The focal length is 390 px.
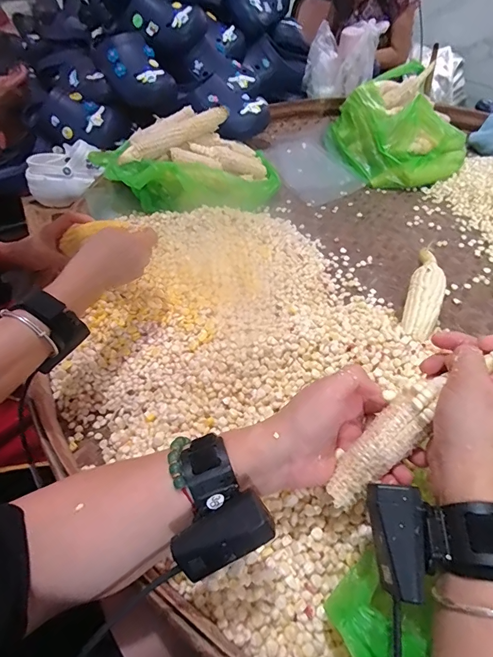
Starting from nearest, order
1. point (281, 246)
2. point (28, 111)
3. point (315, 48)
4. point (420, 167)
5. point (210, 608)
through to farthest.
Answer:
1. point (210, 608)
2. point (281, 246)
3. point (420, 167)
4. point (28, 111)
5. point (315, 48)

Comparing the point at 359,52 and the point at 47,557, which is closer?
the point at 47,557

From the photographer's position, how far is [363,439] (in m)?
0.321

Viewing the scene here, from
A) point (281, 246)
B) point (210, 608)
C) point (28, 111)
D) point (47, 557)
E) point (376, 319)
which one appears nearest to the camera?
point (47, 557)

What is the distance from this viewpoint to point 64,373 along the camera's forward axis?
20.08 inches

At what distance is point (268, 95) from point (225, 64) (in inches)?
7.52

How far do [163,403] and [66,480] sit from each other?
160mm

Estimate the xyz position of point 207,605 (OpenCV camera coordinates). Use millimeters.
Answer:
(-33, 233, 324)

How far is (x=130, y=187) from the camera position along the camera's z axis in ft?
2.584

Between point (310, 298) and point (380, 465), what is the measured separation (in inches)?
12.63

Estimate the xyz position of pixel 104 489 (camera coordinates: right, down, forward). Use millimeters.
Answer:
(-110, 125, 298)

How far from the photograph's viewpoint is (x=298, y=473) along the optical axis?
0.303 metres

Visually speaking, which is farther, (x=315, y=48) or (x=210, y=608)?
(x=315, y=48)

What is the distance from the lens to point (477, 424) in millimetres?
263

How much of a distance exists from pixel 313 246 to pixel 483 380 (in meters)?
0.444

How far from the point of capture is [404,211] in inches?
30.56

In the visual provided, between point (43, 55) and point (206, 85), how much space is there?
3.379ft

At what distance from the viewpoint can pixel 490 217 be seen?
0.731m

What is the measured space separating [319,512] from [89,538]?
0.202 m

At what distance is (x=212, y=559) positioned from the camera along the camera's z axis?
0.859ft

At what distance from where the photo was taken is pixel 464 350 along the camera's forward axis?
0.965ft

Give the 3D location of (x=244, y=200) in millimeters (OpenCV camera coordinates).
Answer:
(-4, -267, 804)
